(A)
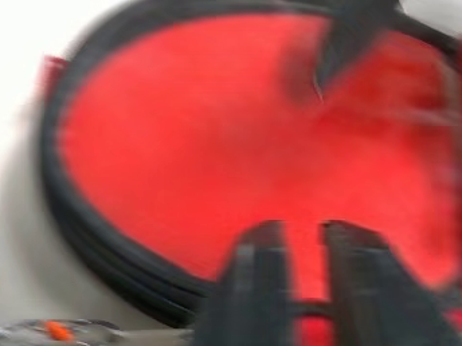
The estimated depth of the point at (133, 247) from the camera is 6.2 in.
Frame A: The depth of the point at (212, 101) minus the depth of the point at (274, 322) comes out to 5.3 in.
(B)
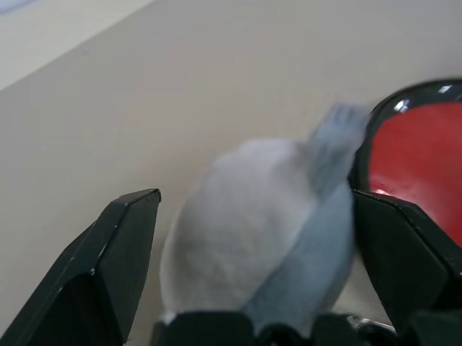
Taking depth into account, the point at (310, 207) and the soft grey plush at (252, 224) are 0.7 in apart.
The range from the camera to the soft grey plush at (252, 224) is 3.3 in.
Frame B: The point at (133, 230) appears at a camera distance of 3.0 in.
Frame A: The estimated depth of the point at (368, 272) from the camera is 3.0 in.
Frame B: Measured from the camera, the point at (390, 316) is 2.9 in away.
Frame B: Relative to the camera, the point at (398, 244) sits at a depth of 2.9 in.
